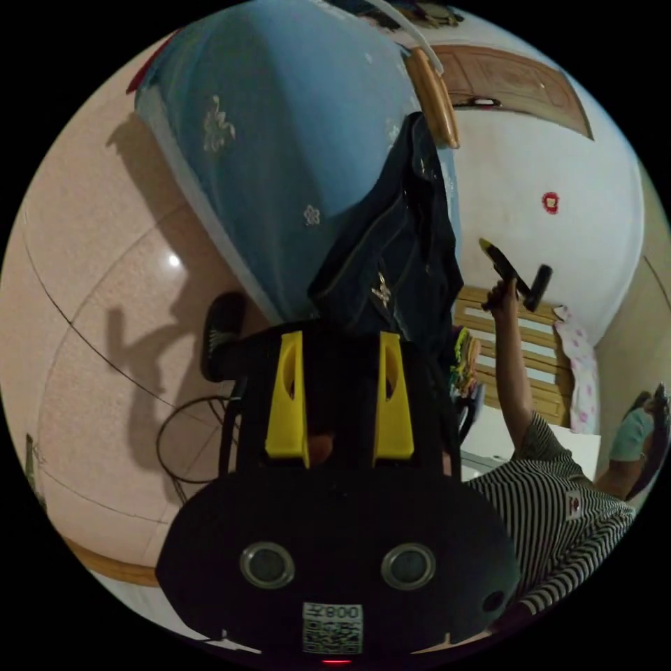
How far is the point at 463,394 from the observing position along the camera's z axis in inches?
49.76

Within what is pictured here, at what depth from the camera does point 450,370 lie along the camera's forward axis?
4.150 ft
